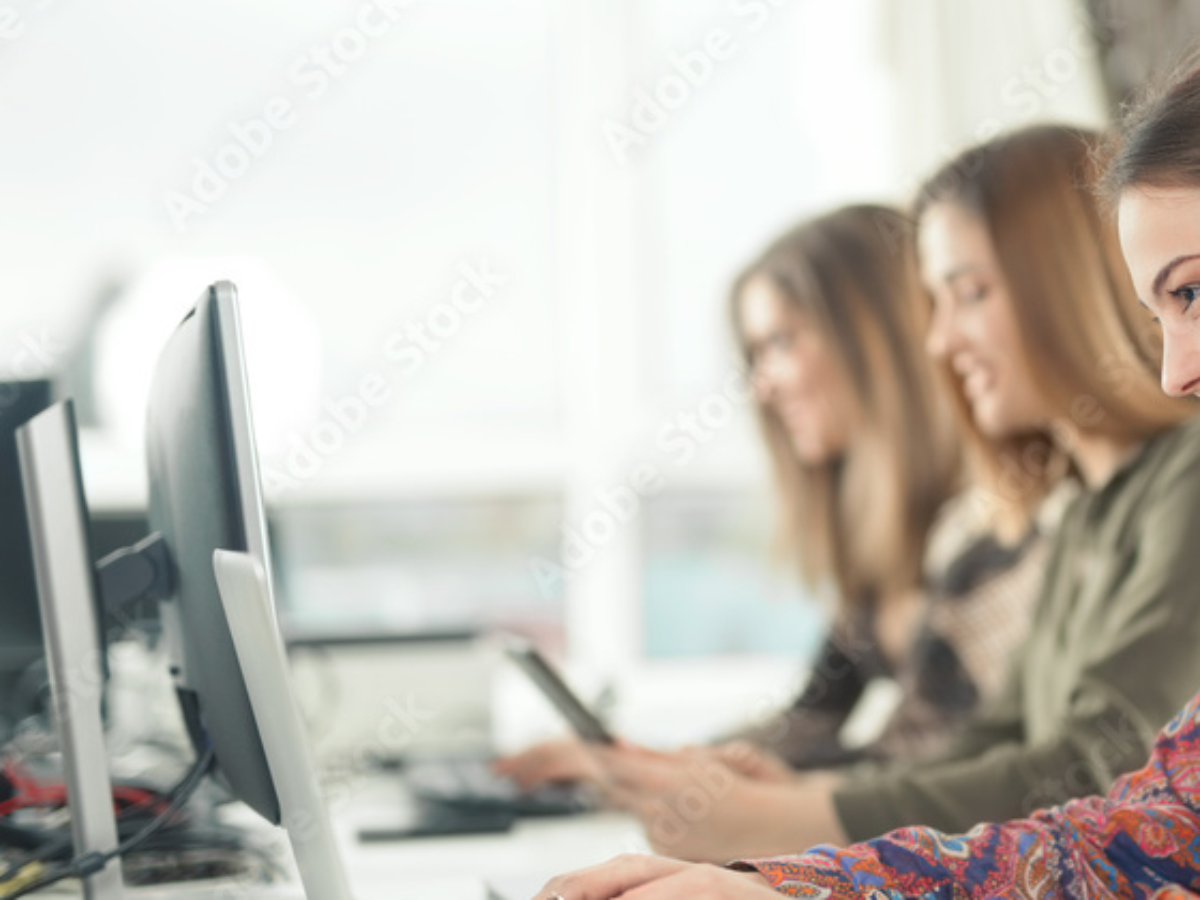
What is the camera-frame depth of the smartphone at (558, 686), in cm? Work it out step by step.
Edges: (510, 639), (604, 746)
Physical size parallel to the image plane ≈ 14.3 cm
Size in pixels = √((604 - 510)² + (746 - 639)²) = 142 px
Focal length ≈ 1740 px
Distance from the camera = focal length · physical size / size in pixels = 1740 · 14.3 / 142 = 175.2 cm
